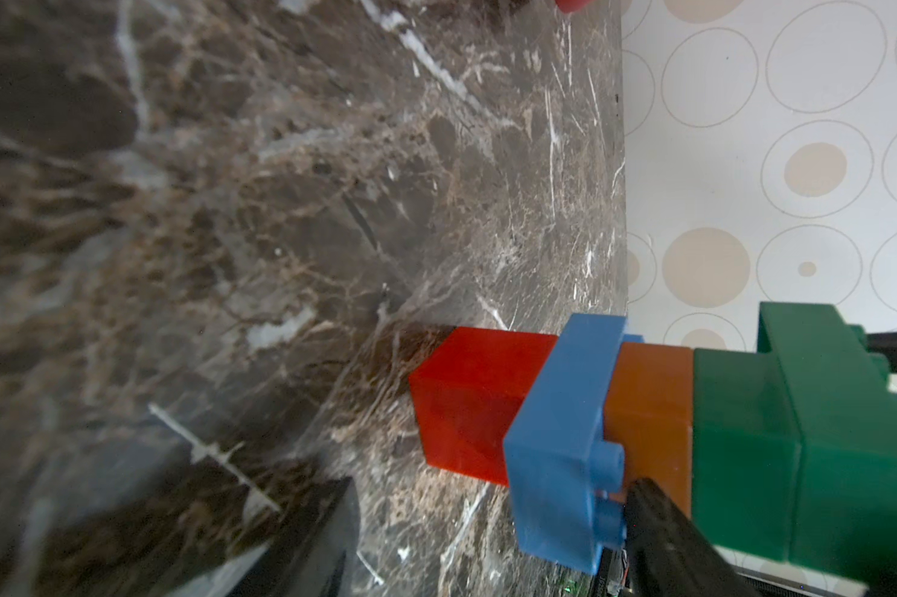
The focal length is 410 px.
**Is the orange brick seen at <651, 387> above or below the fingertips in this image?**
above

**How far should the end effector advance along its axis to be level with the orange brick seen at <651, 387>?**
1.5 centimetres

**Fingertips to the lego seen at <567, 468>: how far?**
2.3 centimetres

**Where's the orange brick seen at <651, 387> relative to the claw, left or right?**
right

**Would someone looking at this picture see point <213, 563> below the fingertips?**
yes

